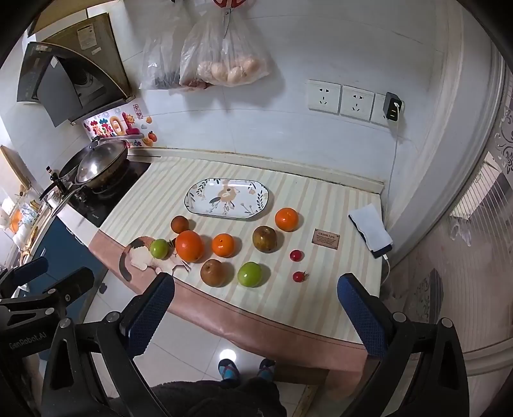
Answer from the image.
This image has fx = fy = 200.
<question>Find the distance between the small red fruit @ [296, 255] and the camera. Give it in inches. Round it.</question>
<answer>19 in</answer>
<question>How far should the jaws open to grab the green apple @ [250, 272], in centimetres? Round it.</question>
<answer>6 cm</answer>
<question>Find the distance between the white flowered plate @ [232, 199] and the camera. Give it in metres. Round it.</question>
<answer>0.65 m</answer>
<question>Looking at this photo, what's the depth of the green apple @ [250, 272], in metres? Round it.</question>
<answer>0.45 m</answer>
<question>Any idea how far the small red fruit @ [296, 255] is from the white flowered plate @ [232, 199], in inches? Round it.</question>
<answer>11 in</answer>
